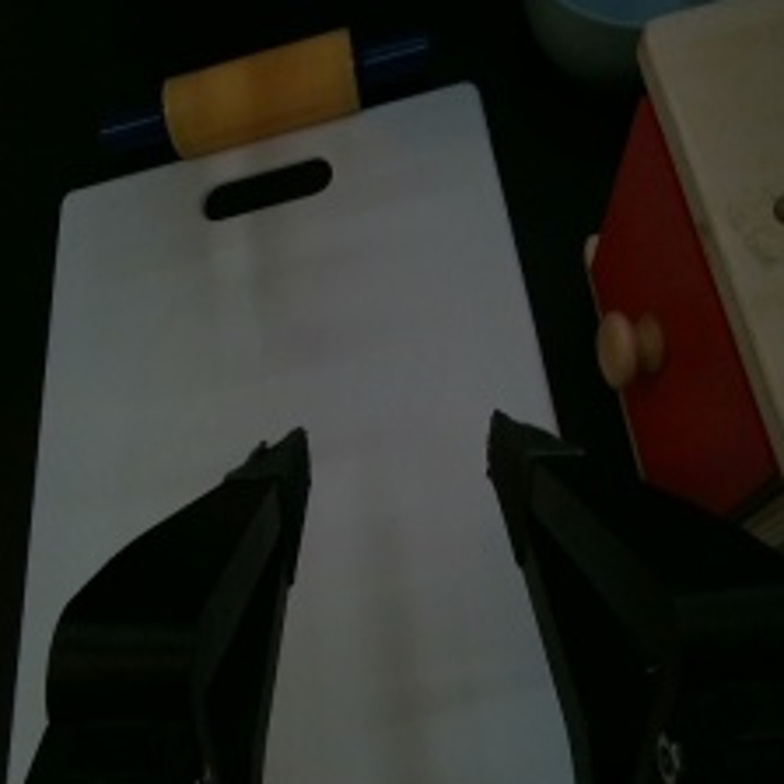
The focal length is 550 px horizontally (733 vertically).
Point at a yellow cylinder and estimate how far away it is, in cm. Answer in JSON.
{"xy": [306, 82], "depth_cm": 30.8}
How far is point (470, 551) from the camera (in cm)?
24.4
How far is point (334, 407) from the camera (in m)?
0.275
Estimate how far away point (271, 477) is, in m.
0.116
